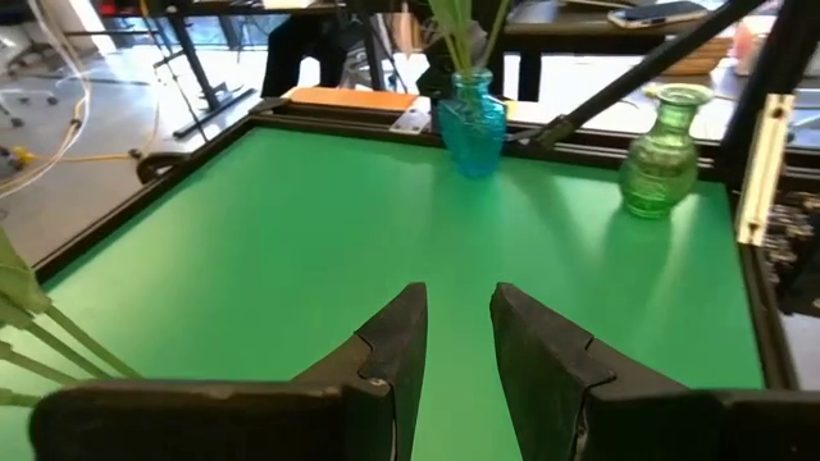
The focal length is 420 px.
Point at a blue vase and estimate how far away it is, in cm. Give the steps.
Location: (470, 113)
Edge pixels: (472, 72), (472, 177)
Span in pixels = 177 - 72 = 105 px
Real span ≈ 13.2 cm
Depth = focal length × real span / span in pixels = 420 × 13.2 / 105 = 52.8 cm
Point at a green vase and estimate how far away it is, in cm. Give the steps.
Location: (659, 168)
Edge pixels: (651, 217), (674, 85)
Span in pixels = √((674 - 651)² + (217 - 85)²) = 134 px
Real span ≈ 13.9 cm
Depth = focal length × real span / span in pixels = 420 × 13.9 / 134 = 43.6 cm
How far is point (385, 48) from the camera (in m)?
2.446
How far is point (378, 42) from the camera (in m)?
2.331
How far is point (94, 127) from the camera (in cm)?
308.9
